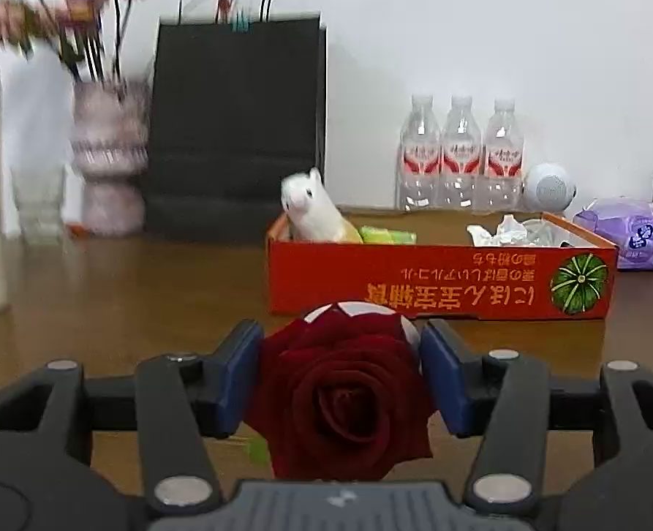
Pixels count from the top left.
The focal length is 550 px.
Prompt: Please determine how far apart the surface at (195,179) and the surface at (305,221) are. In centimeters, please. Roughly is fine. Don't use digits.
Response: twenty-five centimetres

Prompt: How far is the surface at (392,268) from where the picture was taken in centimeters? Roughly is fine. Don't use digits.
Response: forty-six centimetres

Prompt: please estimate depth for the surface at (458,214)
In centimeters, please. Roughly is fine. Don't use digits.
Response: sixty-seven centimetres

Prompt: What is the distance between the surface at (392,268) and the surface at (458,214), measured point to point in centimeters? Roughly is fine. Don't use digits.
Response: twenty-four centimetres

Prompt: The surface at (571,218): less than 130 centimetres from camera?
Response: yes

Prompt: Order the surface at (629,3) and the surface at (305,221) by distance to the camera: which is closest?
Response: the surface at (305,221)

